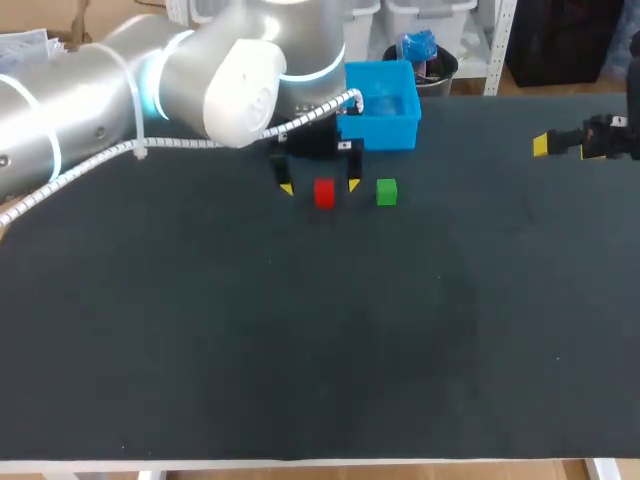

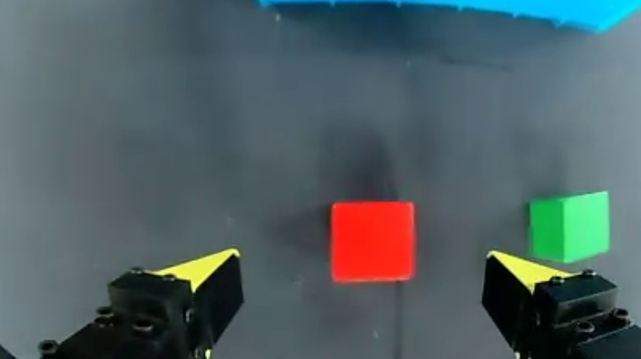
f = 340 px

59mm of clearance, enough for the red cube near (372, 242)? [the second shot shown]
yes

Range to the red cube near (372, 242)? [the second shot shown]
The red cube near (372, 242) sits about 115mm away.

